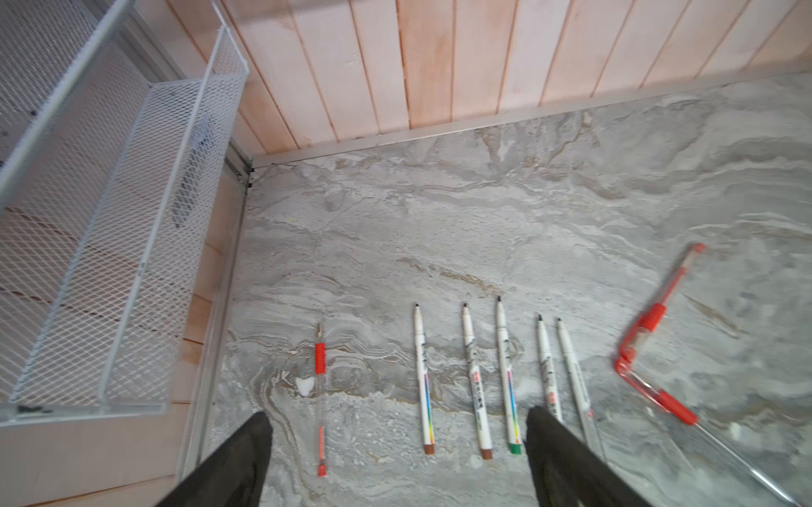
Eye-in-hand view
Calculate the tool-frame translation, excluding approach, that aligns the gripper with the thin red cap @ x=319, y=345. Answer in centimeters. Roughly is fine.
8 cm to the left, 13 cm down
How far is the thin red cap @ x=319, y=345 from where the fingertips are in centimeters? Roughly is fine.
around 24 cm
